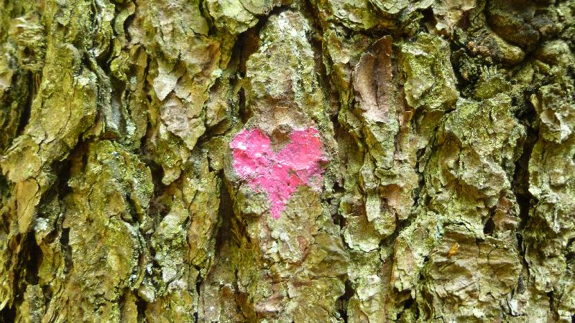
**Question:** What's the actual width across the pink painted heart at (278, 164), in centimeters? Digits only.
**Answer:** 6

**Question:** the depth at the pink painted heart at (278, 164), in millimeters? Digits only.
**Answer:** 335

